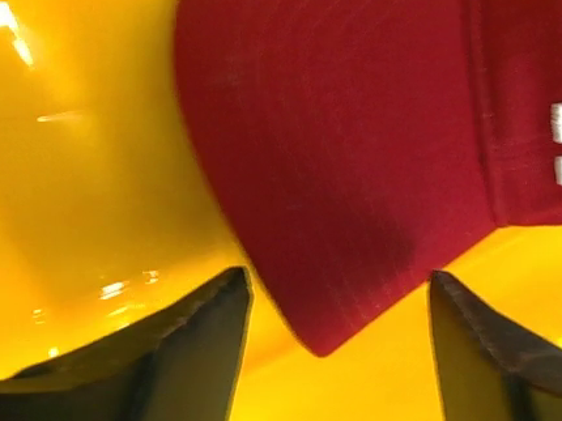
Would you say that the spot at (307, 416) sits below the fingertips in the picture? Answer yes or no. yes
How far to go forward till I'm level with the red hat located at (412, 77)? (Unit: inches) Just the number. 2.0
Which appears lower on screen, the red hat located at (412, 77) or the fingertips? the fingertips
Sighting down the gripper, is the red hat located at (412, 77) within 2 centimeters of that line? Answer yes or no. no
